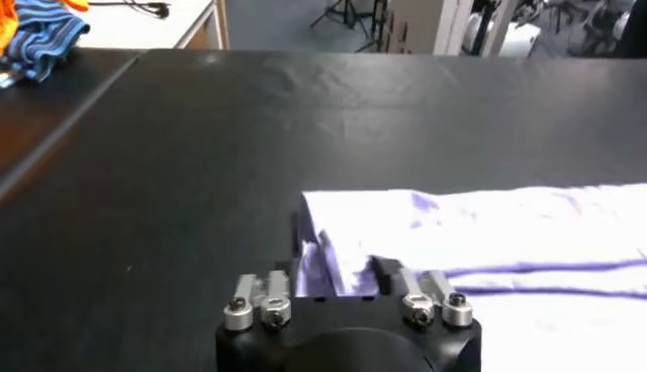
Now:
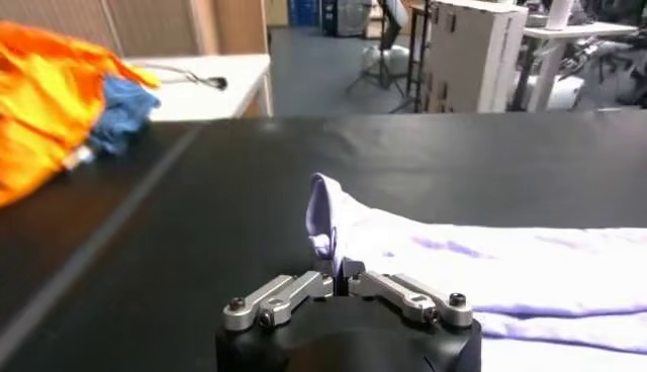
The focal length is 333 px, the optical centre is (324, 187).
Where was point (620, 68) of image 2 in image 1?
[576, 19]
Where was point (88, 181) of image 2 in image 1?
[7, 109]
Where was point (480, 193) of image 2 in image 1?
[406, 130]
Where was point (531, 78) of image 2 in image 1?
[490, 23]
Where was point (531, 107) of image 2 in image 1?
[485, 53]
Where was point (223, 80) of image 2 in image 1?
[164, 6]
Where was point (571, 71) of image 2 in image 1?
[528, 19]
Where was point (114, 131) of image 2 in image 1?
[35, 56]
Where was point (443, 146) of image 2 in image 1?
[380, 85]
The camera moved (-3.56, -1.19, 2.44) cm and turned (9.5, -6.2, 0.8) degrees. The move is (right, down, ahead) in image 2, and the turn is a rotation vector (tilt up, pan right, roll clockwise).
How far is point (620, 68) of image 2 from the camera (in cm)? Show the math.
Same point in image 1: (576, 19)
Lens distortion: small
Without the rotation = (576, 19) rotated by (-9.5, 6.2, -0.8) degrees = (615, 68)
Parallax in x = 615 - 620 = -5 px, too small to triangulate
Estimated depth ≈ 347.0 cm
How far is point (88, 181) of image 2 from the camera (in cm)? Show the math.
Same point in image 1: (7, 109)
Lens distortion: small
Without the rotation = (7, 109) rotated by (-9.5, 6.2, -0.8) degrees = (75, 174)
Parallax in x = 75 - 88 = -13 px
Pixels from centre = 75 - 324 = -249 px
Depth = (focal length * move right - pixels from centre * move ahead) / parallax = (333 * (-3.56) - (-249) * 2.44) / (-13) = (-1185.48 - (-607.56)) / (-13) = -577.92 / (-13) = 44.5 cm
